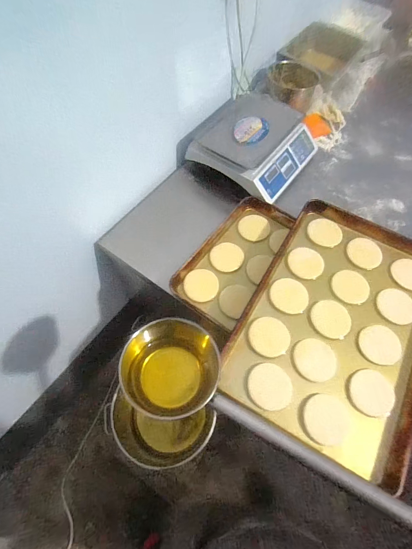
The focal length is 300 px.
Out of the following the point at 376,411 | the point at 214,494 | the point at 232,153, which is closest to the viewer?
the point at 376,411

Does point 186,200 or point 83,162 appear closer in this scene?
point 83,162

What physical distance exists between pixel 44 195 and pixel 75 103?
10.44 inches

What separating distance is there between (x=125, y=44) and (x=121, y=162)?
300 mm

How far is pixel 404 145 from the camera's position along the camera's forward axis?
1135mm

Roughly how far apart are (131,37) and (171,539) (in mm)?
1751

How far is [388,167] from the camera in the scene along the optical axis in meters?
1.084

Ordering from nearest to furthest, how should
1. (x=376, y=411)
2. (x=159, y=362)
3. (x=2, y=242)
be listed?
(x=159, y=362), (x=376, y=411), (x=2, y=242)

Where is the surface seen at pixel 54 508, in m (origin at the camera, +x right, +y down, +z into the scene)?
(-0.627, 0.966, 1.253)

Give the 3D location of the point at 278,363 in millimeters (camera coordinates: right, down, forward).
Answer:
(163, 201, 686)

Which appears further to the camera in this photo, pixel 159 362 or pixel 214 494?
pixel 214 494

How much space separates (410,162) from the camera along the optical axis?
109.0 cm

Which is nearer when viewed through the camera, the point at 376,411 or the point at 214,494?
the point at 376,411

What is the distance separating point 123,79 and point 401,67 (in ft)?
4.397

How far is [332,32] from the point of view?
4.537 feet

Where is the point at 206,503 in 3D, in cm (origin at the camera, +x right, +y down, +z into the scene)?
(0.1, 94.5, 125.2)

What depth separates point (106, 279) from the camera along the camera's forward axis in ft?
3.578

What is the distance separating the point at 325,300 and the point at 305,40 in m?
1.329

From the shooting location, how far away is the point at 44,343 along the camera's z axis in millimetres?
1019

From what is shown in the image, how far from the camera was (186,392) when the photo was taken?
1.732ft

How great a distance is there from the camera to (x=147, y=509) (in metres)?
1.296

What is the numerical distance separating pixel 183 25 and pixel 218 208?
20.93 inches

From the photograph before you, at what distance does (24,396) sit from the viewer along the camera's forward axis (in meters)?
1.078
